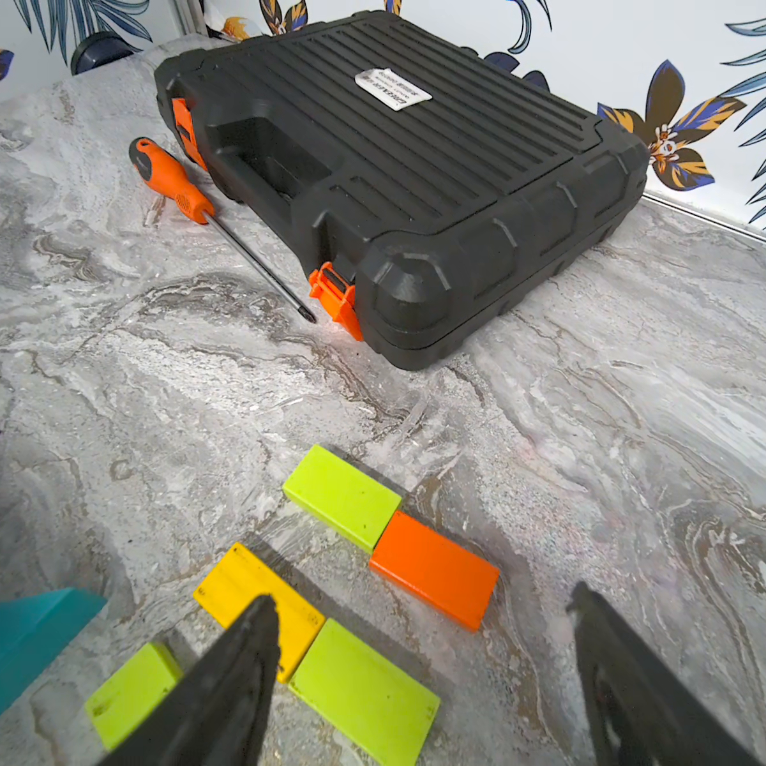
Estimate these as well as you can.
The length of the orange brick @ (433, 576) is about 2.4 inches.
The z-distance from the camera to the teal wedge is 7.0 inches.
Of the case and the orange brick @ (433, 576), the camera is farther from the case.
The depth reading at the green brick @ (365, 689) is 7.3 inches.
